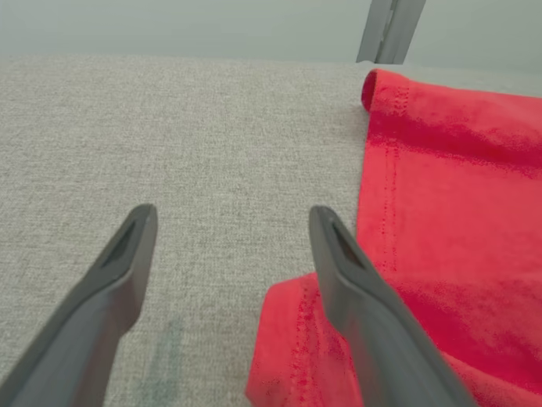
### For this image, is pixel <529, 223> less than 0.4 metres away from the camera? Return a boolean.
true

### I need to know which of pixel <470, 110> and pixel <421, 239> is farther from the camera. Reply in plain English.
The more distant is pixel <470, 110>.

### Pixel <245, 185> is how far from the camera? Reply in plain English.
Roughly 0.189 metres.

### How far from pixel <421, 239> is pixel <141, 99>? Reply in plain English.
It's about 0.184 metres.

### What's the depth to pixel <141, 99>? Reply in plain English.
0.242 metres from the camera.

